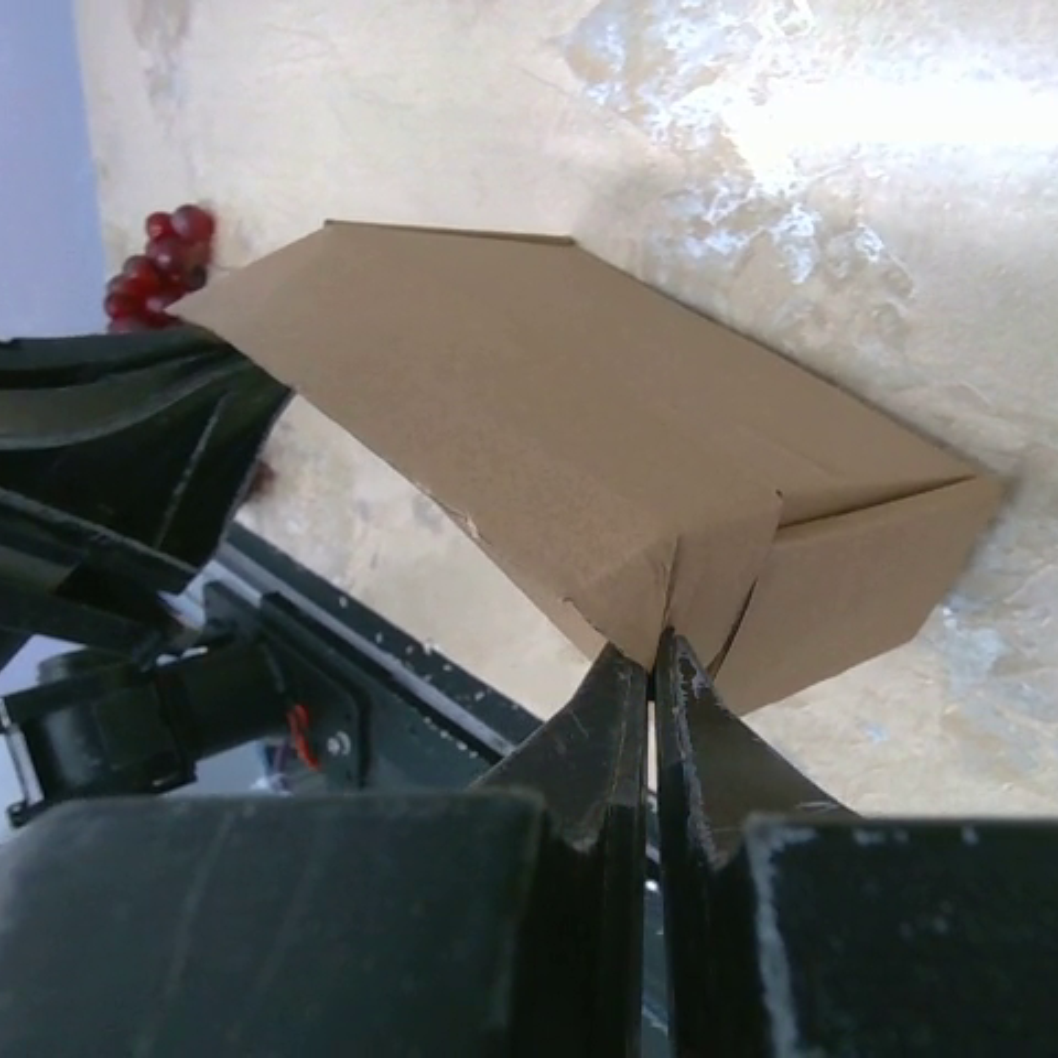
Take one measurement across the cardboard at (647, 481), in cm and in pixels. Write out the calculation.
Actual span: about 20.3 cm
Endpoints: (259, 260), (914, 634)
Span in the image = sqrt((914 - 259)^2 + (634 - 260)^2) = 754 px
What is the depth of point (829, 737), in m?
0.284
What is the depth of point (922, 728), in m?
0.260
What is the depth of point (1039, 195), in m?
0.207
